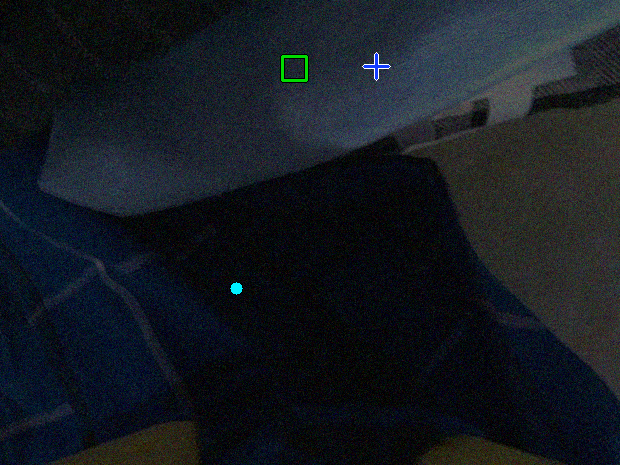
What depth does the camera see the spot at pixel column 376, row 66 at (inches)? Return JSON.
{"estimate_in": 3.7}

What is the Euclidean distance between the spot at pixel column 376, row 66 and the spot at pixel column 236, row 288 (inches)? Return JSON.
{"estimate_in": 2.6}

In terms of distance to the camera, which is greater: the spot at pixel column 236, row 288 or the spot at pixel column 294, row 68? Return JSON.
{"estimate": "spot at pixel column 236, row 288"}

